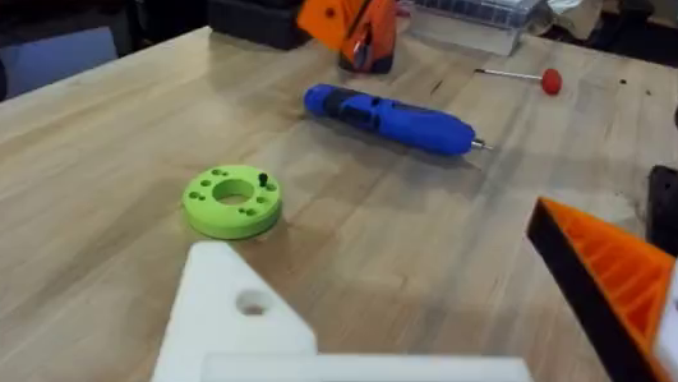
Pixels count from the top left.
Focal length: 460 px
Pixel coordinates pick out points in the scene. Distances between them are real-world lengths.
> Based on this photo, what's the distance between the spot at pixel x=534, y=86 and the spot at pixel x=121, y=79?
59.5 centimeters.
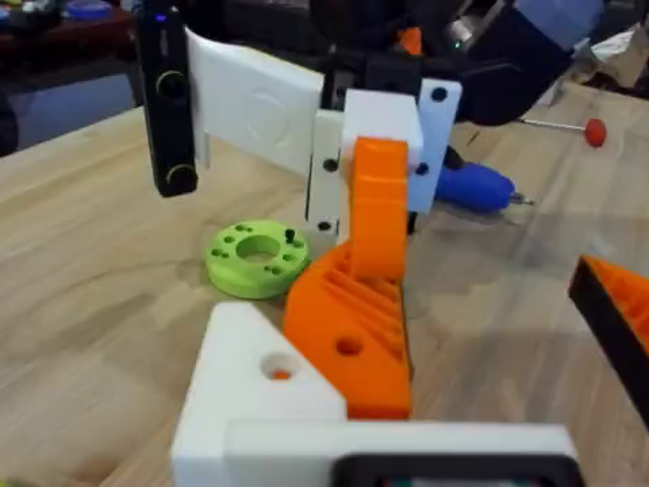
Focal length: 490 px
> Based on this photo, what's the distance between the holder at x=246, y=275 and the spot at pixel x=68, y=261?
16.4 centimeters.
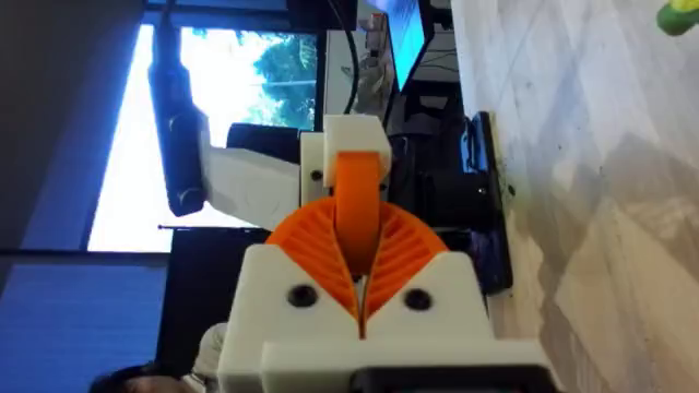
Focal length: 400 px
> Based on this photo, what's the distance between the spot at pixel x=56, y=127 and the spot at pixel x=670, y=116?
307.3 centimeters.
